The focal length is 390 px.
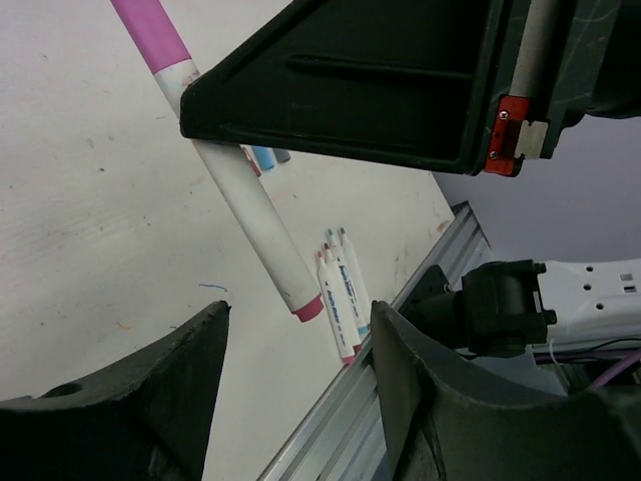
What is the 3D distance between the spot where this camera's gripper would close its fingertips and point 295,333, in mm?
207

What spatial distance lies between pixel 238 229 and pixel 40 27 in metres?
0.197

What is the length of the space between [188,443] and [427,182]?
0.568 meters

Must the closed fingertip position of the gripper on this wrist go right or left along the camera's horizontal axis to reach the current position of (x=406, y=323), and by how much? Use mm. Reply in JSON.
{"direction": "right", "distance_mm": 32}

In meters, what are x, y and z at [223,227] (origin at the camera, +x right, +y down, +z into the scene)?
(-0.086, -0.013, 0.326)

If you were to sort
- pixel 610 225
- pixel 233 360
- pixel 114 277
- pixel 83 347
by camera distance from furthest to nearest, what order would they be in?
pixel 610 225, pixel 233 360, pixel 114 277, pixel 83 347

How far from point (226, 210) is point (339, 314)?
0.471ft

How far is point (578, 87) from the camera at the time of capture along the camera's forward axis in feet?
0.298

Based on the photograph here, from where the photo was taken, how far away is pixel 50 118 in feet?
0.841

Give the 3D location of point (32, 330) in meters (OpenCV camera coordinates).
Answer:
(-0.166, 0.049, 0.218)

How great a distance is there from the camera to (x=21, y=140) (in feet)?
0.791

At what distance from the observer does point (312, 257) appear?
389 millimetres

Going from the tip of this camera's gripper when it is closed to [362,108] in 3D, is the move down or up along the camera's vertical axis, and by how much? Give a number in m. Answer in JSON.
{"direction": "up", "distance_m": 0.062}

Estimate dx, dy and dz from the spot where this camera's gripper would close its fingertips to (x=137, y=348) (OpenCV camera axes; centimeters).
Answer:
(-11.6, 4.4, 10.6)

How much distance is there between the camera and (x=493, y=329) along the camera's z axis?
35.7 centimetres

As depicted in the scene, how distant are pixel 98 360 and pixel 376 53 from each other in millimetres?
236

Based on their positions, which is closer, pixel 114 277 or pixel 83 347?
pixel 83 347

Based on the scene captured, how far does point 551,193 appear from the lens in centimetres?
60.2

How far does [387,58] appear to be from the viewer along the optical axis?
10.4 centimetres

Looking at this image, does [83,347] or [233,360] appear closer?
[83,347]

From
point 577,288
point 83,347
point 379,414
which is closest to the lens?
point 83,347

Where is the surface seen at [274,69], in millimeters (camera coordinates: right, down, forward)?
(-14, -47, 106)

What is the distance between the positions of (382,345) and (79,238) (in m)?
0.218

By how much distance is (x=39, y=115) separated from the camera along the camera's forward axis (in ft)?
0.827

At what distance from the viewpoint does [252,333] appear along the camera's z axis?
12.49 inches

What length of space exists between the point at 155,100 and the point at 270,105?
254 mm
